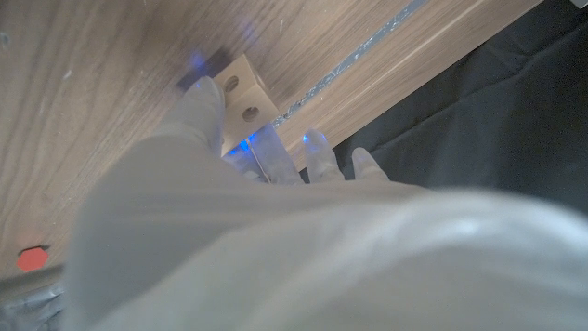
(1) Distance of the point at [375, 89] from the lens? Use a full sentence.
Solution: Relative to the camera, the point at [375, 89] sits at a depth of 0.338 metres.
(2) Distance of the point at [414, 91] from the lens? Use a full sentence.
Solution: Relative to the camera, the point at [414, 91] sits at a depth of 0.443 metres.
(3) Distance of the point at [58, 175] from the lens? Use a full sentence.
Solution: Relative to the camera, the point at [58, 175] sits at a depth of 0.171 metres.
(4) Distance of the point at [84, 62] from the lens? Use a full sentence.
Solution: Relative to the camera, the point at [84, 62] sits at a depth of 0.116 metres.
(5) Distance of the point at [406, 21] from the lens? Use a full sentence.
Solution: Relative to the camera, the point at [406, 21] sits at a depth of 0.230 metres.
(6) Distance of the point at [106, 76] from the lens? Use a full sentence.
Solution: Relative to the camera, the point at [106, 76] sits at a depth of 0.127 metres.
